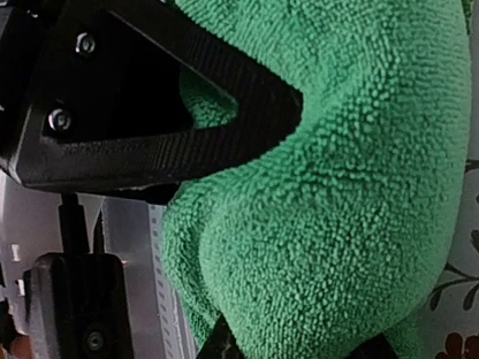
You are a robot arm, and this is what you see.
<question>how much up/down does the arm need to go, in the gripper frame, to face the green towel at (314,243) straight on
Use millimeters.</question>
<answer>up: 38</answer>
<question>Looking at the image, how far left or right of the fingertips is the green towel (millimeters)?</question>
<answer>right: 3</answer>
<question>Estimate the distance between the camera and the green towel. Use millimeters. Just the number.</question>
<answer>69</answer>
